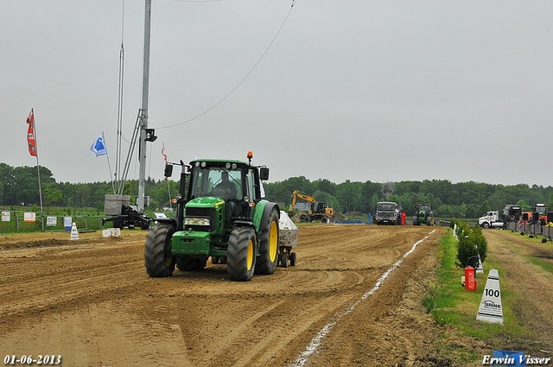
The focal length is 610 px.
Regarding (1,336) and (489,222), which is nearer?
(1,336)

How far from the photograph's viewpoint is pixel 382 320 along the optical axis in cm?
927

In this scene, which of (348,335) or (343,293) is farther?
(343,293)

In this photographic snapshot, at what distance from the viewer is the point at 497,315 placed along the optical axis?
31.5 ft

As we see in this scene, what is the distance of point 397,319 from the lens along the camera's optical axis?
370 inches

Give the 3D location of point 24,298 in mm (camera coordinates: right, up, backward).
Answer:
(-4086, -1864, -9883)

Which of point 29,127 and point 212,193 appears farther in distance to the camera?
point 29,127

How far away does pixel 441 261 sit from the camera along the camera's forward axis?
2128 cm

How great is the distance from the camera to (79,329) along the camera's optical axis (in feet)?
25.2

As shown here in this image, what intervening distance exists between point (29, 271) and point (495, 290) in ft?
32.7

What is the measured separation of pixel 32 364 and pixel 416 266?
1431 centimetres

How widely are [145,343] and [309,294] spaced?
517cm

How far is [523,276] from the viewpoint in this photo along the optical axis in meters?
17.0

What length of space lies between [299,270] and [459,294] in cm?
453

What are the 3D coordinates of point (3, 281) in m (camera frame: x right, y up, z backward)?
(-5.42, -1.94, -12.08)

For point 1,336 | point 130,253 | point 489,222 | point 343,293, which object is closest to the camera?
point 1,336

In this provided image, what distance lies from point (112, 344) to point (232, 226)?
6.76 meters

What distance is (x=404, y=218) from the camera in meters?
71.2

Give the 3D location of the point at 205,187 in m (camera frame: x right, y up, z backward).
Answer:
(-1.63, -0.10, -13.97)

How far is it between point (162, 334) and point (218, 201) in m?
5.98

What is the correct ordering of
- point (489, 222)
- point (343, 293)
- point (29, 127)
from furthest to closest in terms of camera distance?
point (489, 222) → point (29, 127) → point (343, 293)

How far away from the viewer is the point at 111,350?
6730 millimetres

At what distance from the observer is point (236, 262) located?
12.7 m
